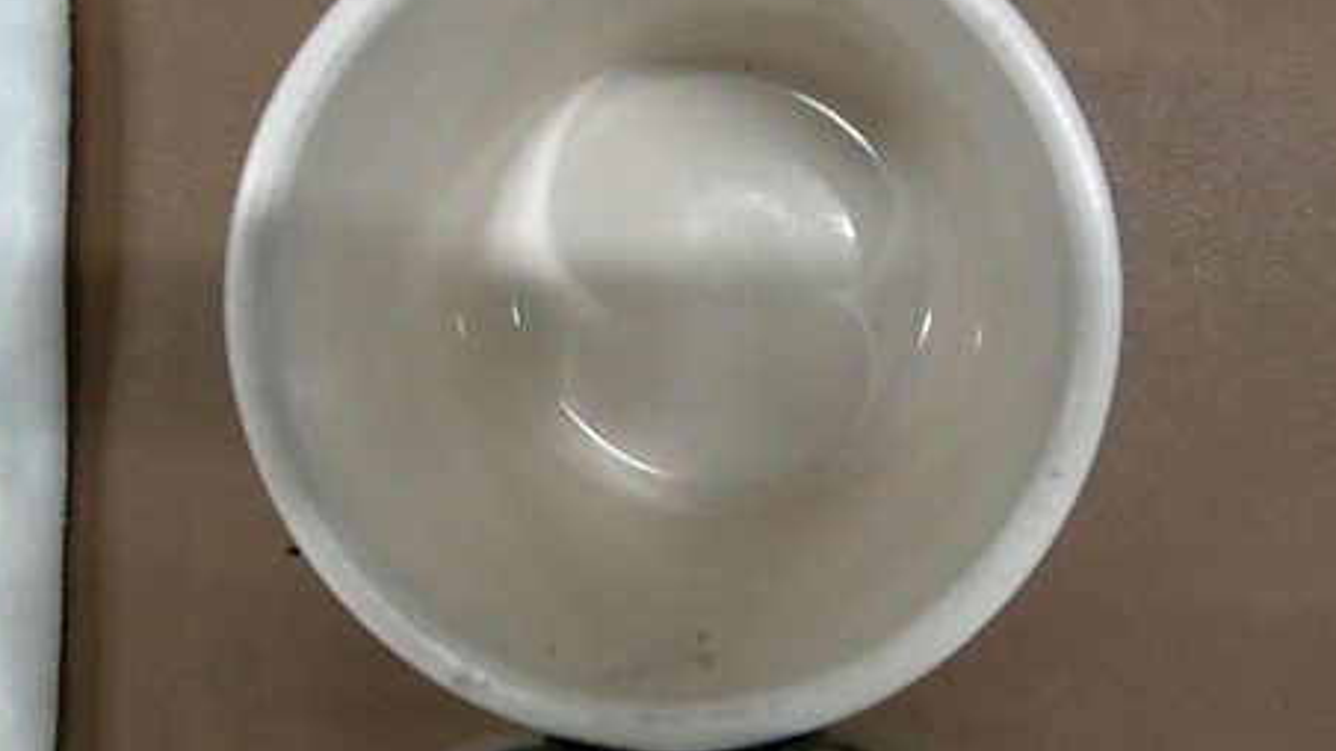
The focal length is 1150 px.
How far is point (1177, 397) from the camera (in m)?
0.202
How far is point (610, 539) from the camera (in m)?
0.167
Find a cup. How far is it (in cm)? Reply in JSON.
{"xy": [672, 288], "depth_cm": 19.0}
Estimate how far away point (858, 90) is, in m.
0.172
